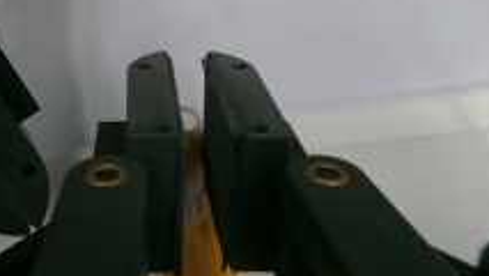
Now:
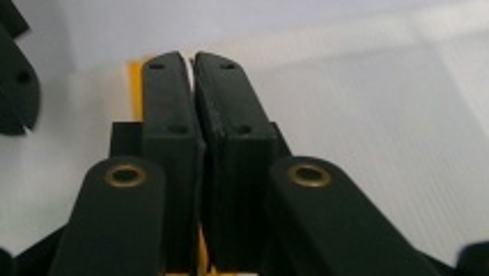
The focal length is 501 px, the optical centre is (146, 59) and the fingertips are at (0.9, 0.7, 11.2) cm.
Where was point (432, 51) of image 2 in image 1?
[480, 139]
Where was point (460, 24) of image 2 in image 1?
out of view
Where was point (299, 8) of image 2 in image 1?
[334, 79]
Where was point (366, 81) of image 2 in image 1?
[407, 172]
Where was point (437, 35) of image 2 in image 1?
[486, 121]
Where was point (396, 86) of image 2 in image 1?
[439, 178]
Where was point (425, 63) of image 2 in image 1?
[472, 151]
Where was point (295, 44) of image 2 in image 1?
[330, 127]
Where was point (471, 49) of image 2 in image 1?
out of view
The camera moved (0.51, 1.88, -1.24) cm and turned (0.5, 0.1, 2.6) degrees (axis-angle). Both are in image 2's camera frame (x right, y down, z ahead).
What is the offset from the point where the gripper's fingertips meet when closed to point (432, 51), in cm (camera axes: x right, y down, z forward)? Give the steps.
Match in image 1: (480, 139)
Lens distortion: small
Without the rotation = (480, 139) rotated by (-0.5, -0.1, -2.6) degrees = (483, 128)
Shift in y = 128 - 51 = 77 px
Pixels from centre = 128 - 59 = 69 px
Depth = (focal length * move down - pixels from centre * move ahead) / shift = (501 * 1.88 - 69 * (-1.24)) / 77 = (941.88 - (-85.56)) / 77 = 1027.44 / 77 = 13.3 cm
Right of the camera = (x - centre x) * depth / focal length = (432 - 146) * 13.3 / 501 = 7.6 cm
Down from the camera = (y - centre y) * depth / focal length = (51 - 59) * 13.3 / 501 = -0.2 cm
From the fingertips = (right, down, depth) - fingertips = (7.6, -0.2, 13.3) - (0.9, 0.7, 11.2) = (6.7, -0.9, 2.1) cm
If I closed now, would that point be between the fingertips? no
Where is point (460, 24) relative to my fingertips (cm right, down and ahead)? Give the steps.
Match in image 1: out of view, so can't triangulate
Depth ≈ 13.4 cm
Right of the camera = (x - centre x) * depth / focal length = (460 - 146) * 13.4 / 501 = 8.4 cm
Down from the camera = (y - centre y) * depth / focal length = (24 - 59) * 13.4 / 501 = -0.9 cm
From the fingertips = (right, down, depth) - fingertips = (8.4, -0.9, 13.4) - (0.9, 0.7, 11.2) = (7.5, -1.6, 2.2) cm
If I closed now, would that point be between the fingertips? no
